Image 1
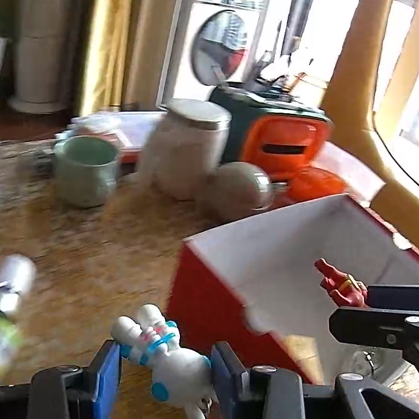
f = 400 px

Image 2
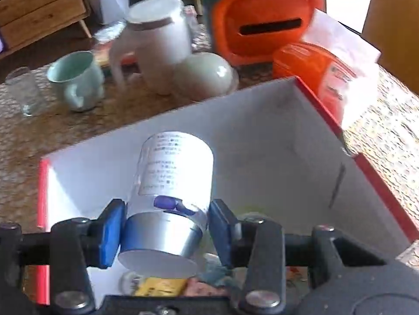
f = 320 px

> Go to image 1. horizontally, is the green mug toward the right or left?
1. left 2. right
1
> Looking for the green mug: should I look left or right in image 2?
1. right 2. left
2
